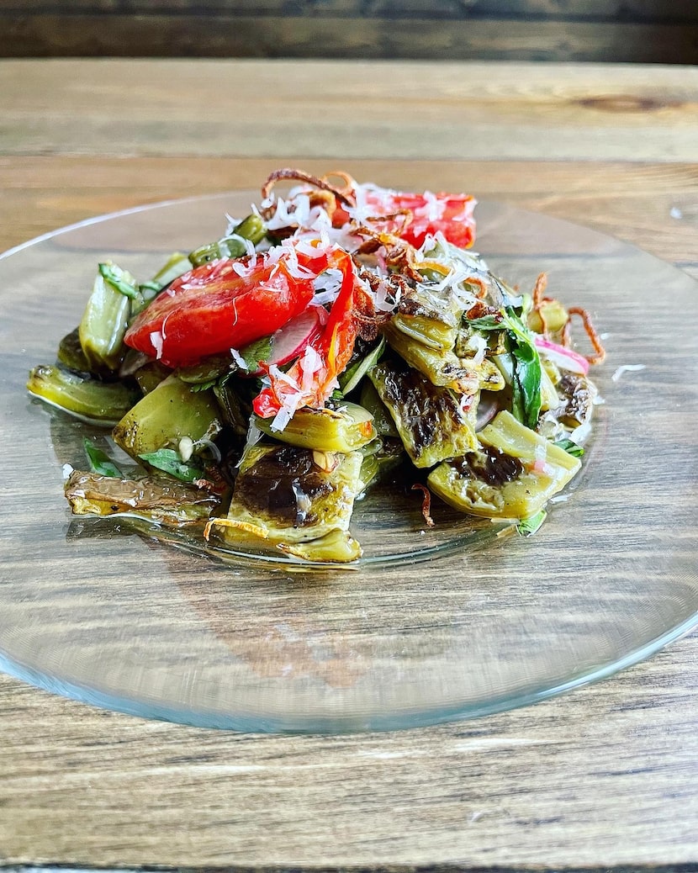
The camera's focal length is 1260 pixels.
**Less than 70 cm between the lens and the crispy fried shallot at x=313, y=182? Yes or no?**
yes

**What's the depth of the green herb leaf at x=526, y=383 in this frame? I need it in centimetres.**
Close to 38.2 cm.

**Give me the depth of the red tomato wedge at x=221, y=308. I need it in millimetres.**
It's roughly 364 mm from the lens.

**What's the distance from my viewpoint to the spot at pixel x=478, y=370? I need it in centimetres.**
I'd estimate 36.8 cm.

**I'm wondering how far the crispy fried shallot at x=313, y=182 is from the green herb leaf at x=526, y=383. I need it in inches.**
Just about 3.7 in.

